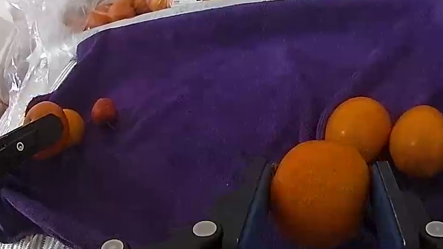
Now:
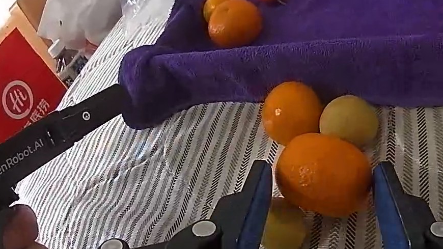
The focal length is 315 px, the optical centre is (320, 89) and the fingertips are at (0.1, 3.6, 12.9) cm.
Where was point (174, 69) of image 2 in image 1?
[13, 205]
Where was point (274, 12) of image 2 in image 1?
[104, 138]
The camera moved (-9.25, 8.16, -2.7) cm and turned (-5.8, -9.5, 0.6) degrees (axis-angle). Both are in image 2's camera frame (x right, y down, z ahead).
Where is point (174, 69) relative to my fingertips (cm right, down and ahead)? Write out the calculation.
Same point in image 1: (13, 205)
Lens distortion: too large to triangulate
Estimated depth ≈ 19.5 cm
Right of the camera ≈ -9.8 cm
Down from the camera ≈ -1.4 cm
Offset = (right, down, depth) − fingertips = (-9.8, -1.4, 19.5) − (0.1, 3.6, 12.9) = (-9.9, -5.0, 6.6) cm
Would closing now pinch that exact spot? no
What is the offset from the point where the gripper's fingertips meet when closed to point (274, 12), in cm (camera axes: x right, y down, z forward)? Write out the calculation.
Same point in image 1: (104, 138)
Lens distortion: too large to triangulate
Estimated depth ≈ 25.6 cm
Right of the camera ≈ -3.9 cm
Down from the camera ≈ -6.5 cm
Offset = (right, down, depth) − fingertips = (-3.9, -6.5, 25.6) − (0.1, 3.6, 12.9) = (-4.0, -10.1, 12.7) cm
Would closing now pinch that exact spot? no
